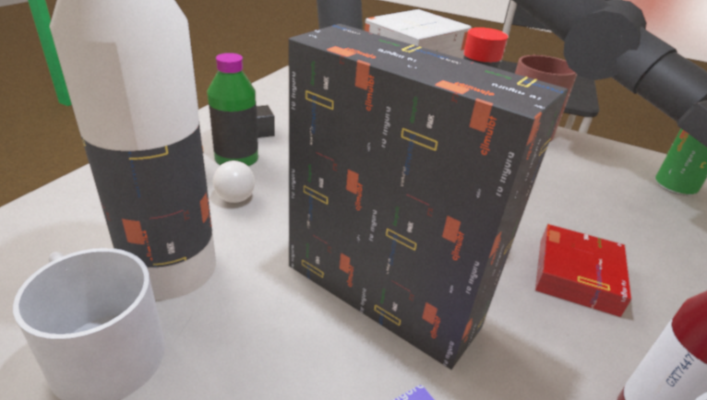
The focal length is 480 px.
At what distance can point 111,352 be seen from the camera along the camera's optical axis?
0.318 metres

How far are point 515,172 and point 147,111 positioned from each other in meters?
0.246

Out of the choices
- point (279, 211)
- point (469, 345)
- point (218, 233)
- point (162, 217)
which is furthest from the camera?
point (279, 211)

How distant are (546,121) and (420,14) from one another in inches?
9.48

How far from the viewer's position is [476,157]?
0.960 feet

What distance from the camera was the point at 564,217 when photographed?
0.584 metres

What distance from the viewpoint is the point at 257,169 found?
618 millimetres

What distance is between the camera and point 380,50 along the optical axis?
336mm

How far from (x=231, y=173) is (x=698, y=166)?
1.899 ft

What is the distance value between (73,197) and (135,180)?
245 millimetres

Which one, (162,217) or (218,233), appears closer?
(162,217)

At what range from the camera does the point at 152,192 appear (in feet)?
1.185

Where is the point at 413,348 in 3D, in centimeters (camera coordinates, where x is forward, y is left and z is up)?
(40.6, -5.1, -12.7)

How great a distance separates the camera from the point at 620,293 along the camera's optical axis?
445 millimetres

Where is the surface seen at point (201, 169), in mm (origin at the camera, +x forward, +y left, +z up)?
(394, 127, 26)

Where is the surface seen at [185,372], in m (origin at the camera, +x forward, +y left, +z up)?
(0.368, 0.131, -0.136)

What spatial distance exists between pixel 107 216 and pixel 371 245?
217mm

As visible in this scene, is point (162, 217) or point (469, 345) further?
point (469, 345)

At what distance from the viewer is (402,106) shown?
0.310 metres

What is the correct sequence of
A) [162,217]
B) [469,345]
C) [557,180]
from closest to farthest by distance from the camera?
[162,217]
[469,345]
[557,180]

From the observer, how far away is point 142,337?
0.338 metres

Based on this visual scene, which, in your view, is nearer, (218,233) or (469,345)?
(469,345)

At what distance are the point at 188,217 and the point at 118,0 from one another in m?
0.172
